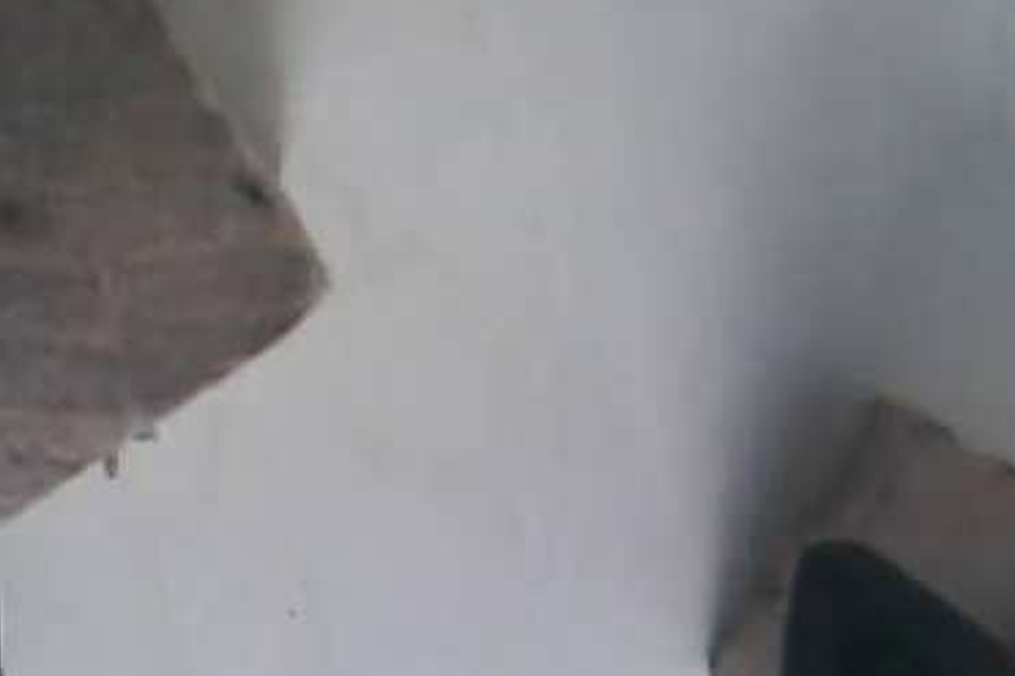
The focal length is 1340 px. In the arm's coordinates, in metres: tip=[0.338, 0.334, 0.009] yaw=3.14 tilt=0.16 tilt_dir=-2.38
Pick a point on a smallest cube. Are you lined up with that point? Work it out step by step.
Smallest cube: pixel (999, 554)
Where the gripper would land: (352, 502)
Offset right in the image ≈ 0.058 m
Offset up in the image ≈ 0.004 m
Image right, in the arm's axes = (cos(yaw), sin(yaw)) = (cos(3.14), sin(3.14)) = (-1.000, 0.002)
Image up, in the arm's axes = (-sin(yaw), cos(yaw)) = (-0.002, -1.000)
Move = offset right × image right + offset up × image up = 0.058 × (-1.000, 0.002) + 0.004 × (-0.002, -1.000) = (-0.058, -0.004) m
Goal = tip + move = (0.338, 0.334) + (-0.058, -0.004) = (0.280, 0.330) m
Distance to move = √((-0.058)² + (-0.004)²) = 0.058 m
Lined up (within 0.02 m)? 0.058 ≥ 0.02, so no
